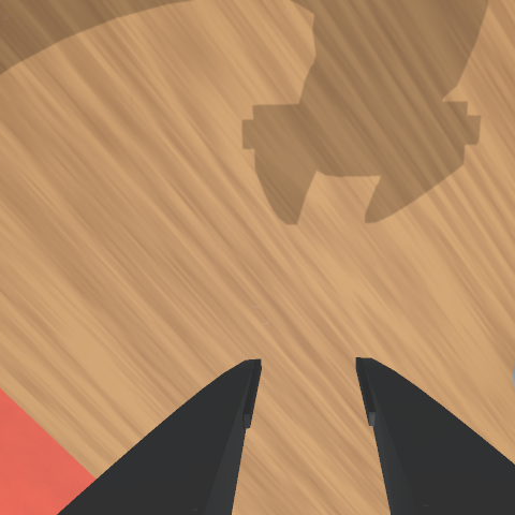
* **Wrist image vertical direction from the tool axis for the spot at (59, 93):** up
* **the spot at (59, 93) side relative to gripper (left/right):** left
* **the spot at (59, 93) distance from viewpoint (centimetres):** 22.8
